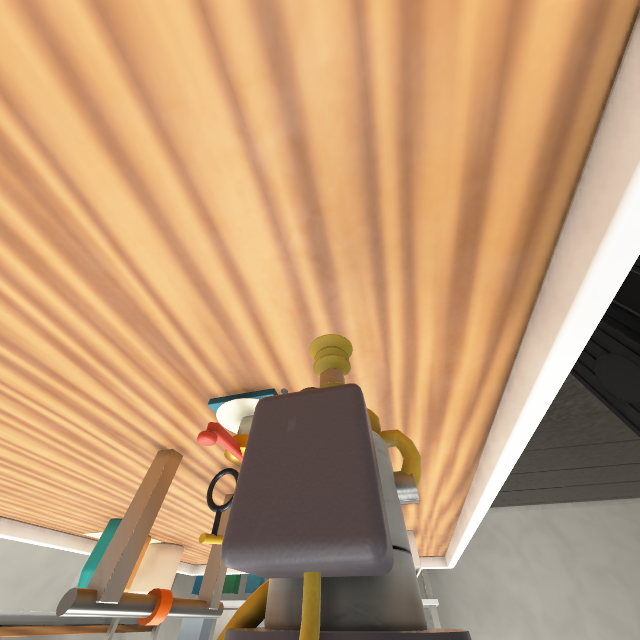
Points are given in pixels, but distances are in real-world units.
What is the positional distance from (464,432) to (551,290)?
0.31 m

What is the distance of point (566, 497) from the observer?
307.7 centimetres

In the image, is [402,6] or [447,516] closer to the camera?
[402,6]

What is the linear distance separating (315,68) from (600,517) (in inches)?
213.54

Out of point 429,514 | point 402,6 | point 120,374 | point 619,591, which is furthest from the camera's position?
point 619,591

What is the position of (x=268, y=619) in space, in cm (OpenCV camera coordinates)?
(-1.2, 6.9, 5.4)

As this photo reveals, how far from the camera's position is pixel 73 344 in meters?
0.30

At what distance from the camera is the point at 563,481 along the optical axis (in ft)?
8.95

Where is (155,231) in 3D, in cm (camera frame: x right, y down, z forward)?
(-14.8, -8.0, 20.9)

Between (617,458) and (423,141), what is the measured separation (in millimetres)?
3954

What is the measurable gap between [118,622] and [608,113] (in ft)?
14.65

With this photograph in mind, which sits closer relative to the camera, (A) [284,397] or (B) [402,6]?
(A) [284,397]

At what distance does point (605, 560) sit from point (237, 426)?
16.596 feet

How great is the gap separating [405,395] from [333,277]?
23.4cm

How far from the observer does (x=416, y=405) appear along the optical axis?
37.5 cm

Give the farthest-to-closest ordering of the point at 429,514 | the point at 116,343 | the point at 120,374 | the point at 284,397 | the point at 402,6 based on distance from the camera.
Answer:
the point at 429,514 > the point at 120,374 > the point at 116,343 > the point at 402,6 > the point at 284,397

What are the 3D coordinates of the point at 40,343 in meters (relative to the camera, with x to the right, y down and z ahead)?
(-0.356, 0.030, 0.295)

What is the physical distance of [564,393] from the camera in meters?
1.68

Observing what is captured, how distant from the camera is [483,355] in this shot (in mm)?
304

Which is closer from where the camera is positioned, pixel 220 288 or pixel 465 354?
pixel 220 288

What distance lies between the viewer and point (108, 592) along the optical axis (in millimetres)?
328

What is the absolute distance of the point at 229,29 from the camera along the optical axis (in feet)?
0.45

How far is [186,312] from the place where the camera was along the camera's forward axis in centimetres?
26.4
